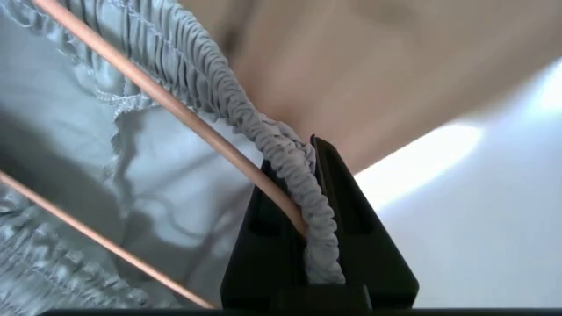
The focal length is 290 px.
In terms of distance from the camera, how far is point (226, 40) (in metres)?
0.719
